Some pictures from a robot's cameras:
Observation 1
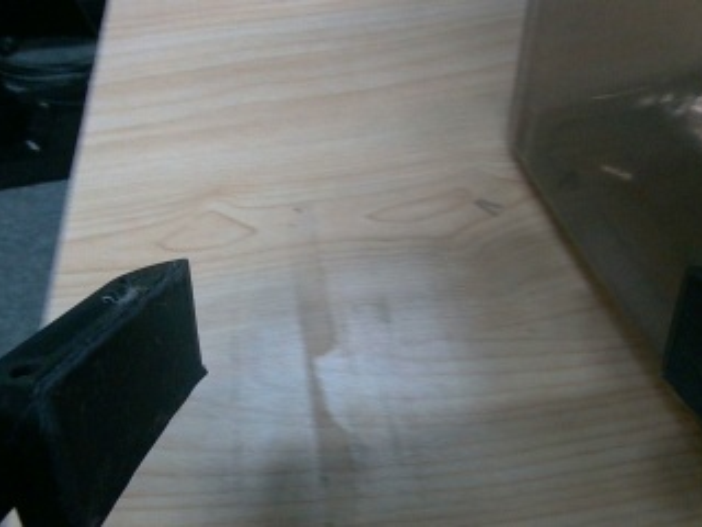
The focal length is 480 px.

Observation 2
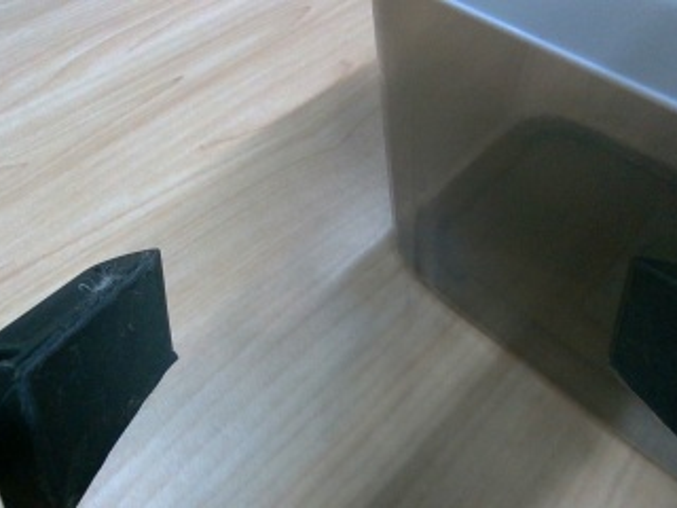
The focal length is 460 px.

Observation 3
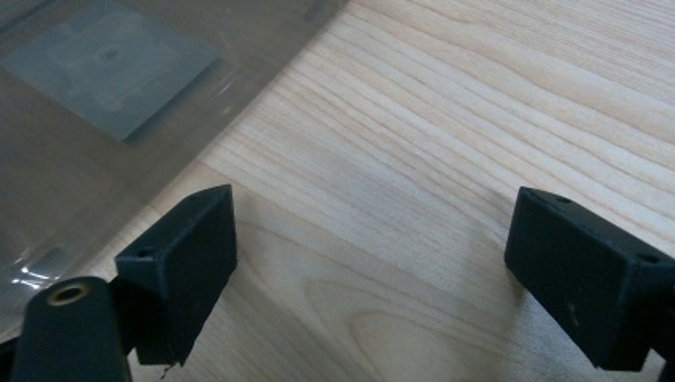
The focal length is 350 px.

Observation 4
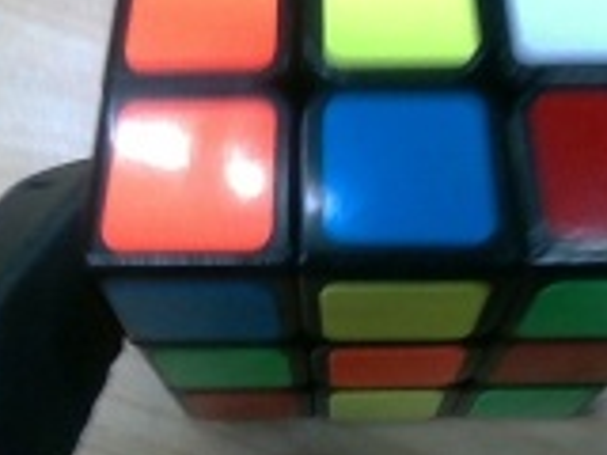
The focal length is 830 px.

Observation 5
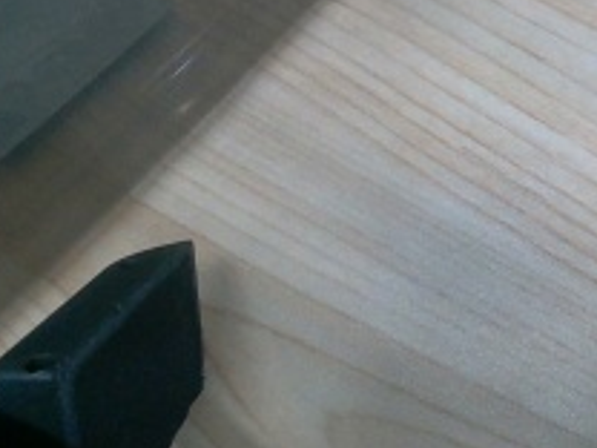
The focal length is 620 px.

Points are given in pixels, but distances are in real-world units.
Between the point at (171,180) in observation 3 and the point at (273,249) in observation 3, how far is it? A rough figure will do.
42 mm
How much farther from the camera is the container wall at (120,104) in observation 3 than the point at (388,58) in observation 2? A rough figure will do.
20 mm
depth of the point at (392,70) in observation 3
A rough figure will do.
136 mm
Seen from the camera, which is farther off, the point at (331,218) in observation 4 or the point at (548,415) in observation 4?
The point at (548,415) in observation 4
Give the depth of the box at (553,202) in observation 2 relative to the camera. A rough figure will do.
96 mm
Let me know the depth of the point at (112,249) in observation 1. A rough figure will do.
163 mm
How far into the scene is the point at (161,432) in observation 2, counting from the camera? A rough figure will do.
155 mm
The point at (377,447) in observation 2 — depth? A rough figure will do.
148 mm
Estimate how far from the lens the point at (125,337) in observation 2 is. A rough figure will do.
73 mm
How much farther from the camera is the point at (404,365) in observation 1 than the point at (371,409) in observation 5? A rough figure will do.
36 mm
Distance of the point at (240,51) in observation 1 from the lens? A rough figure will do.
213 mm
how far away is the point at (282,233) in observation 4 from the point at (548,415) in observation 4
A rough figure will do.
68 mm
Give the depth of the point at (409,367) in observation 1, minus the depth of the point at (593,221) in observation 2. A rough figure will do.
41 mm
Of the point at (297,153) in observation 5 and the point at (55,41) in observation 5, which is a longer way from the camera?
The point at (55,41) in observation 5
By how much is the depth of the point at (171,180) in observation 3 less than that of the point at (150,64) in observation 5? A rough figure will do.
26 mm
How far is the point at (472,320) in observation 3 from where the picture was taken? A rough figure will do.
93 mm
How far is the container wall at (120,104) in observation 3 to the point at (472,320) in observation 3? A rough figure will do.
140 mm
